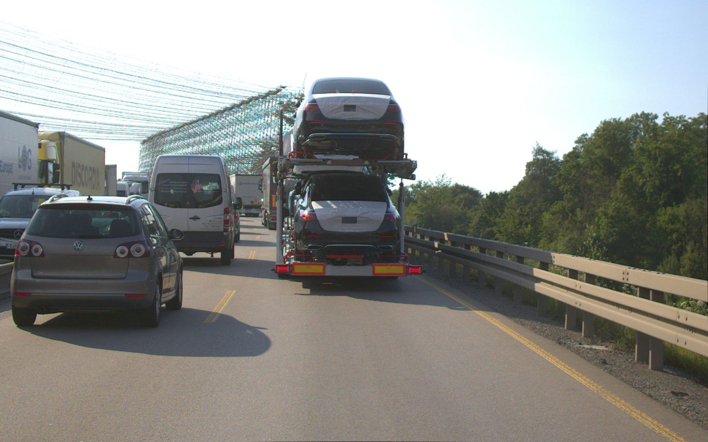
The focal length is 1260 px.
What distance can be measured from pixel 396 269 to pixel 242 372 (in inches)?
399

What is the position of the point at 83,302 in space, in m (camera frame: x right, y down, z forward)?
(-3.05, 0.98, 14.38)

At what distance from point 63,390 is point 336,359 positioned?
10.2 feet

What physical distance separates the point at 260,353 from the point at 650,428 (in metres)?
5.13

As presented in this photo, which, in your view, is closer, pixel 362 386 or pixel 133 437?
pixel 133 437

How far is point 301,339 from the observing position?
46.3 ft

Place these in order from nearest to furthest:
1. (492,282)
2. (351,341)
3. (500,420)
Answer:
(500,420), (351,341), (492,282)

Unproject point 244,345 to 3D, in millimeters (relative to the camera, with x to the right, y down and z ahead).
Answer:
(-1153, 1374, 13561)

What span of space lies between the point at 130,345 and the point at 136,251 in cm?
148

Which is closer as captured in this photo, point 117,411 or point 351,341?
point 117,411

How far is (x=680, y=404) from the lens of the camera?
32.9 ft

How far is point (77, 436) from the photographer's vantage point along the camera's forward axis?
8.19 m

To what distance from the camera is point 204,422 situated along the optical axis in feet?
28.7

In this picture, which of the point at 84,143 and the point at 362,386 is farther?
the point at 84,143

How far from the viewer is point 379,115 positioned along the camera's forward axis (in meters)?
21.1

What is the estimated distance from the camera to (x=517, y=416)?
919 cm

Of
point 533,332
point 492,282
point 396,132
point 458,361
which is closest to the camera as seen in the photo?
point 458,361

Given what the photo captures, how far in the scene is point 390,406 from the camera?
960 centimetres

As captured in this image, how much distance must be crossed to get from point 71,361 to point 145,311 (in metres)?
2.91

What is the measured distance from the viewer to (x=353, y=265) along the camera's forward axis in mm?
23044

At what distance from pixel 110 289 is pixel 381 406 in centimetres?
564

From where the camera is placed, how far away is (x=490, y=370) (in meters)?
11.8

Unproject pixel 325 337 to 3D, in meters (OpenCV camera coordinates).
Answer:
(-0.29, 1.38, 14.47)
